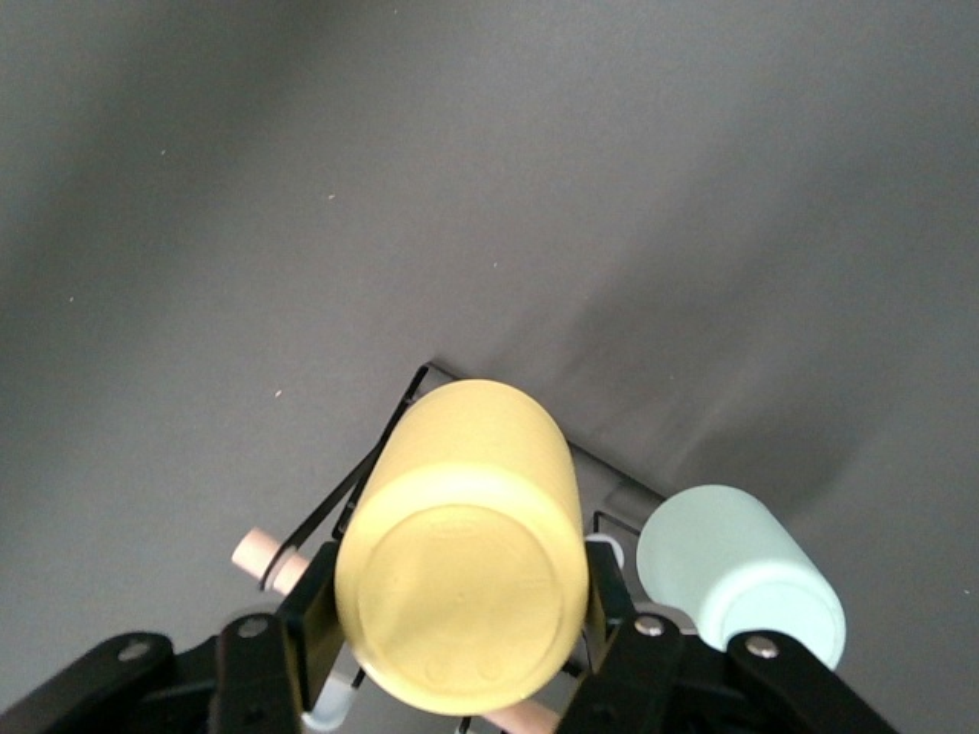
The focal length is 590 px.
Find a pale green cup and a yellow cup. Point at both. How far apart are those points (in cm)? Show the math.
Pale green cup: at (742, 574), depth ≈ 23.3 cm
Yellow cup: at (461, 558), depth ≈ 13.2 cm
Offset across the image ≈ 11.3 cm
Depth offset = 23.3 - 13.2 = 10.1 cm
Total distance = sqrt(offset across the image^2 + depth offset^2) = sqrt(11.3^2 + 10.1^2) = 15.2 cm
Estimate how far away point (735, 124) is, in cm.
35.5
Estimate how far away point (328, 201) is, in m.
0.369
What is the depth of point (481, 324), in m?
0.374
